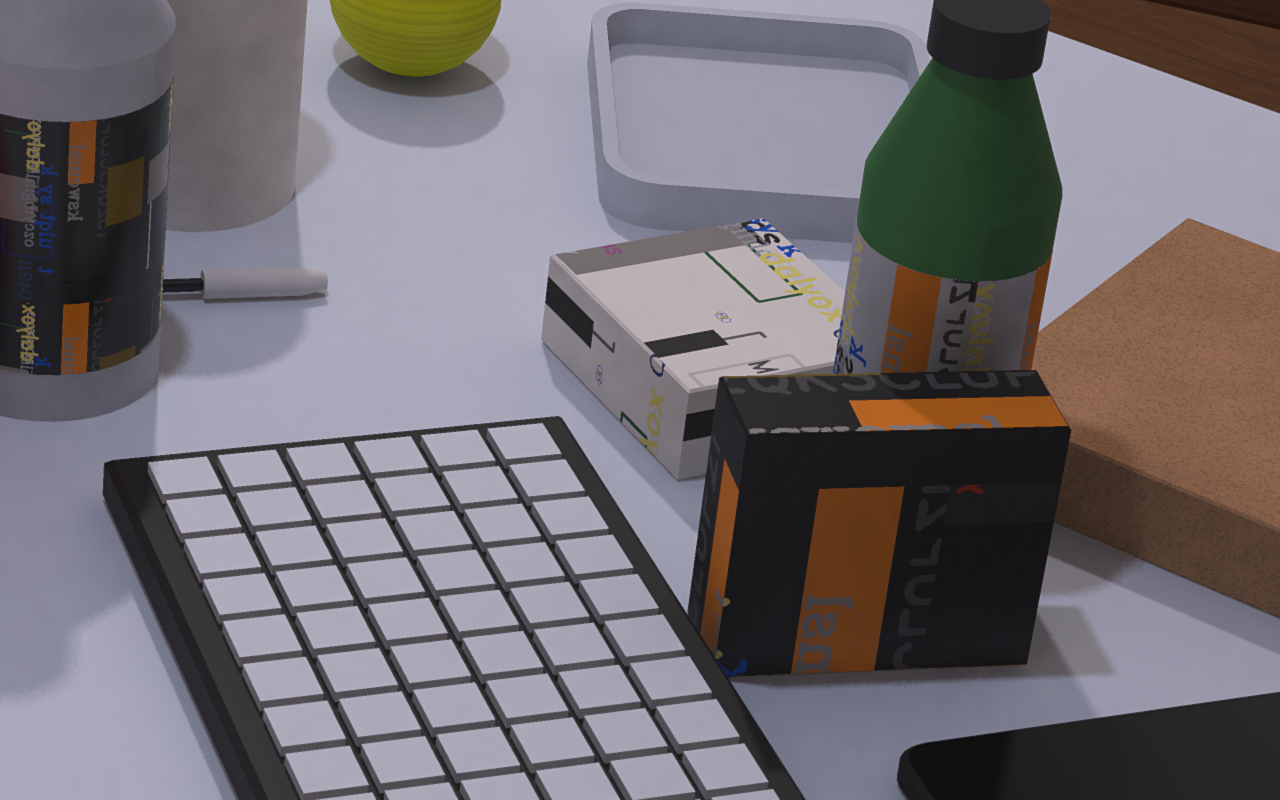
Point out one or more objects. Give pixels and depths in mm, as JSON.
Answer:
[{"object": "plug", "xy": [251, 282], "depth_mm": 1156}]

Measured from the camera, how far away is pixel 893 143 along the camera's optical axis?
1015mm

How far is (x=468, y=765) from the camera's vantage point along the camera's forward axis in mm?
945

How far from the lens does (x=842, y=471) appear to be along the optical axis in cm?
99.2

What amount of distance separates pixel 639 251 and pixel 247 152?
127 mm

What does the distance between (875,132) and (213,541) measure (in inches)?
13.98

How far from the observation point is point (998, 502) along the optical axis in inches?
39.65

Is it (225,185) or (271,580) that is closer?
(271,580)

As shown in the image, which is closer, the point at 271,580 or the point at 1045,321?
the point at 271,580

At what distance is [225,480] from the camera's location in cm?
104.7

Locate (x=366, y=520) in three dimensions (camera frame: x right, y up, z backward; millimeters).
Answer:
(-72, -32, -1033)

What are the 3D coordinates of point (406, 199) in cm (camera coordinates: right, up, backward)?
(-7.2, 6.2, -122.4)

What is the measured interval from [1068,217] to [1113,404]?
0.17 metres

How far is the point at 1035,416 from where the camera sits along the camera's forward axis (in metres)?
1.00

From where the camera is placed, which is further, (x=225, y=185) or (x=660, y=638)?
(x=225, y=185)

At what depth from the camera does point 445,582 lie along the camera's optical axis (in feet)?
3.32

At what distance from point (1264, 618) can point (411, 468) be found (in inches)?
9.23

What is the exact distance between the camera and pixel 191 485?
1039 millimetres
